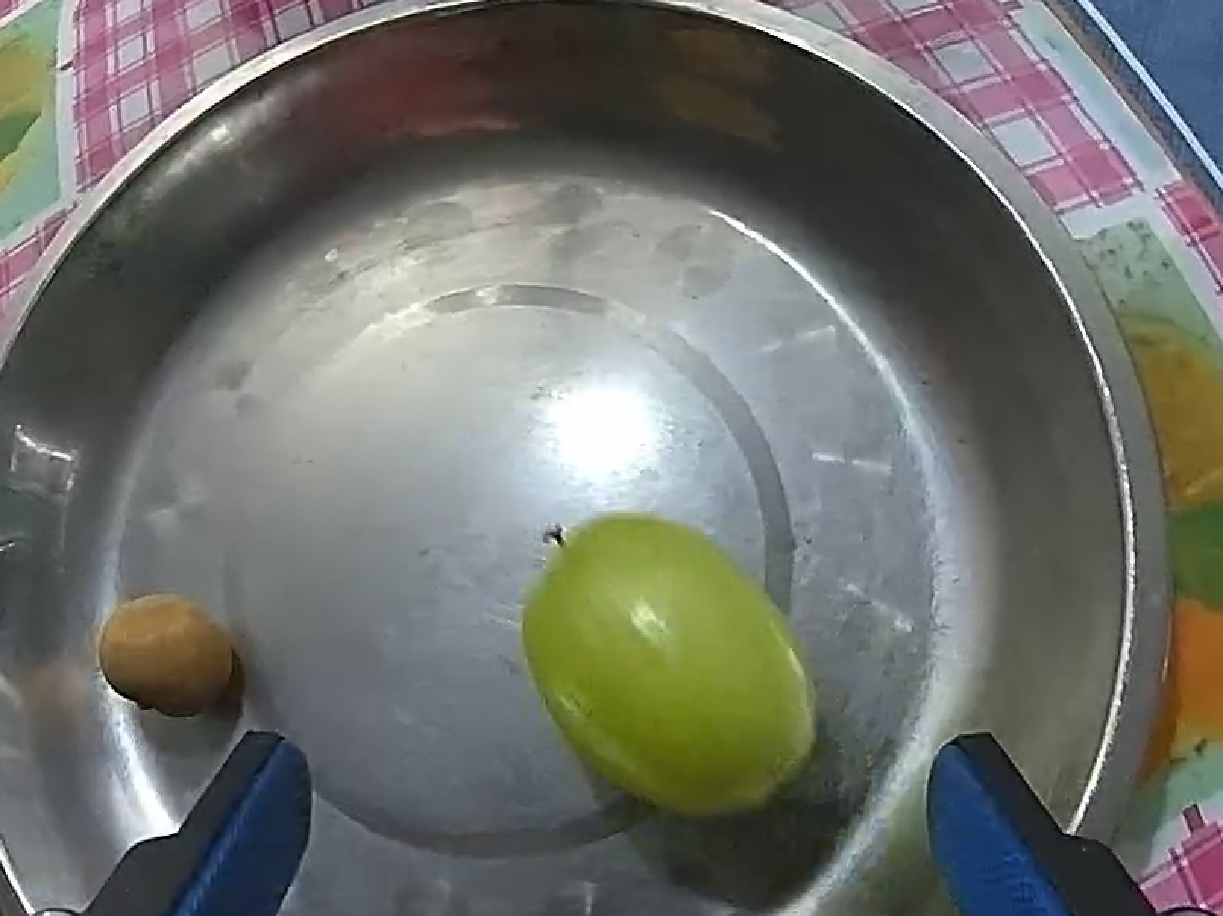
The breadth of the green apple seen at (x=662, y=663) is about 5.0 centimetres.
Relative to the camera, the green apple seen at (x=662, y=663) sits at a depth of 12.8 centimetres.
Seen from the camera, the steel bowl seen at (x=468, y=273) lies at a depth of 19.5 centimetres.
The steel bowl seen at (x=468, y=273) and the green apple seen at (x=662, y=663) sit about 10.5 centimetres from each other.
